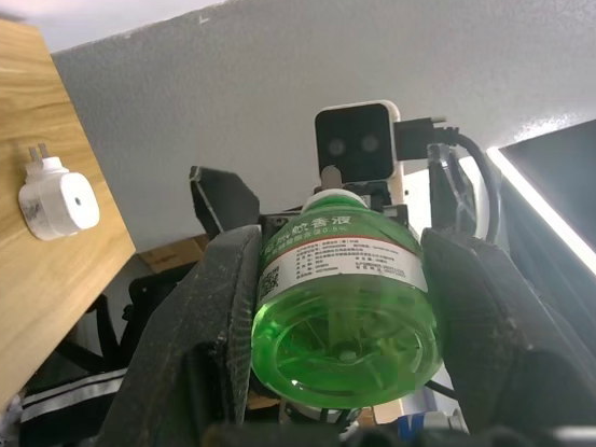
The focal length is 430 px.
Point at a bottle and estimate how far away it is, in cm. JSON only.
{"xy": [344, 331], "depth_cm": 8.8}
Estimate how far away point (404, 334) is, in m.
0.087
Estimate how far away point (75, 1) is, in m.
0.463
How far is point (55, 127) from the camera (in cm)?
44.8
